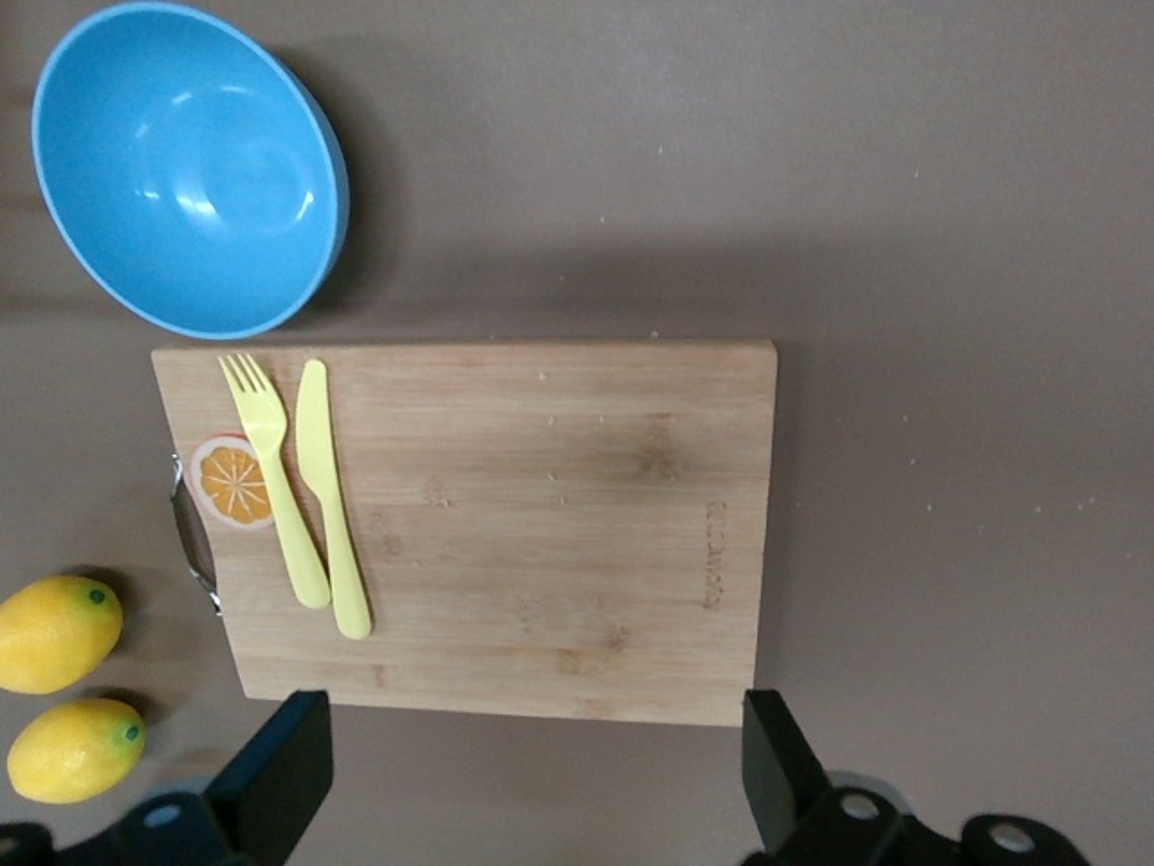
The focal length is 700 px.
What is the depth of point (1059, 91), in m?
0.295
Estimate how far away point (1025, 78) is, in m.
0.295
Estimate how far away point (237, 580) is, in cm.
42.2
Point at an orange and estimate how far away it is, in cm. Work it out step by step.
Location: (226, 479)
Opposite edges: (212, 439), (241, 527)
Apparent span = √((241 − 212)² + (527 − 439)²) = 93 px
Real span ≈ 5.4 cm
Distance from the camera = focal length × real span / apparent span = 700 × 5.4 / 93 = 40.6 cm
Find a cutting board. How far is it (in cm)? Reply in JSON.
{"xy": [559, 500], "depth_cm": 37.8}
